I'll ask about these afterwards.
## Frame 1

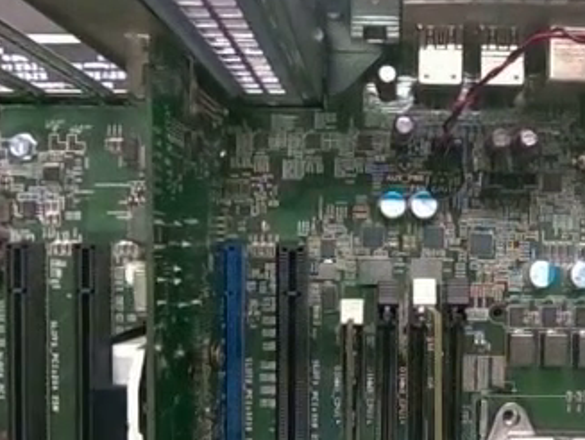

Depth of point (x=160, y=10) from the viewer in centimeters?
14.4 cm.

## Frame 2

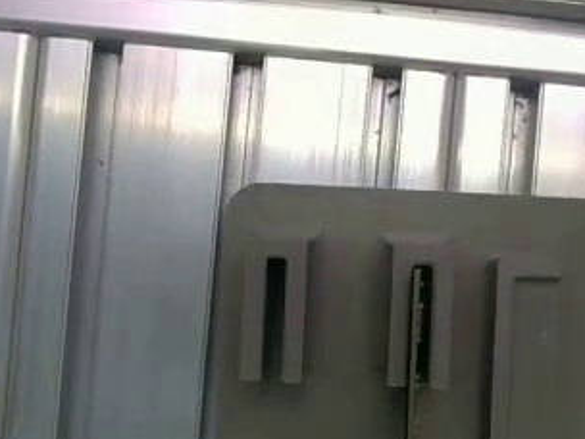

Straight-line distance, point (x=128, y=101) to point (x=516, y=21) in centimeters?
11.4 cm.

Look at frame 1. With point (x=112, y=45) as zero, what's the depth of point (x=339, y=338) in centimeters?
4.9 cm.

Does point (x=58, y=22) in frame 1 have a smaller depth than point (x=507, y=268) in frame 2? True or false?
True.

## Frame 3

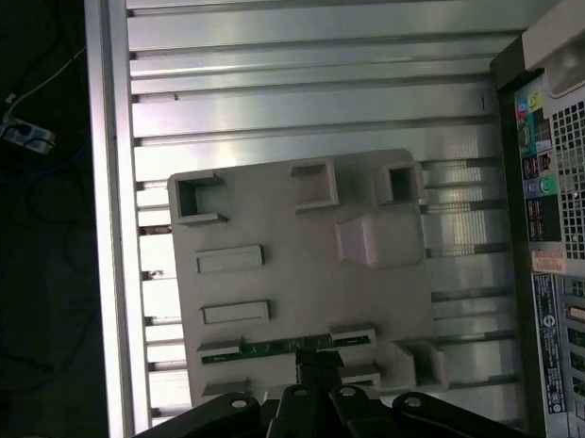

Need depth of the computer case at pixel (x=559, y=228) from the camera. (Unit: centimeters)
28.4 cm.

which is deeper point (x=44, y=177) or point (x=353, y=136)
Point (x=44, y=177).

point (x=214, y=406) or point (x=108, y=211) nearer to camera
Point (x=214, y=406).

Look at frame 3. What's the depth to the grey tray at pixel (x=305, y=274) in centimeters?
32.3 cm.

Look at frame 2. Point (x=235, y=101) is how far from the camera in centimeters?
22.5 cm.

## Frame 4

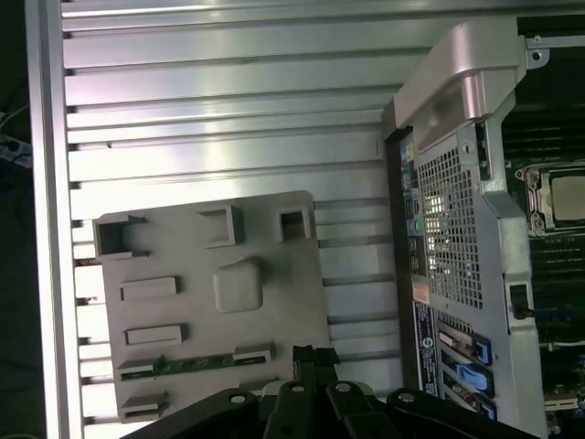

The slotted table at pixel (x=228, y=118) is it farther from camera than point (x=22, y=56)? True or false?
False.

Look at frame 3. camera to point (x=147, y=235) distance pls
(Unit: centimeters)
33.1 cm.

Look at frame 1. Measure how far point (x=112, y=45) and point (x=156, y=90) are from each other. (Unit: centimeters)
1.7 cm.

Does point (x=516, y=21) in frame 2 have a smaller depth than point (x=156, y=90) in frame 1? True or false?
False.

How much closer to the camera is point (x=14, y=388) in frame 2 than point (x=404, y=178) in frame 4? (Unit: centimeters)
12.5 cm.

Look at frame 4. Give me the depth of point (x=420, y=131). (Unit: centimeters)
31.0 cm.

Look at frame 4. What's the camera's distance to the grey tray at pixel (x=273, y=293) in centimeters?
36.5 cm.

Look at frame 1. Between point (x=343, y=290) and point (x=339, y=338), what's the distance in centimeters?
1.5 cm.

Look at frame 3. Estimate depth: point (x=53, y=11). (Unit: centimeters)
118.0 cm.

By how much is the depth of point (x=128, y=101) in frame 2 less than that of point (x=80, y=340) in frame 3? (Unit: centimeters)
89.4 cm.

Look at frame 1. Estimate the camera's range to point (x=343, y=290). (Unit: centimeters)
21.8 cm.

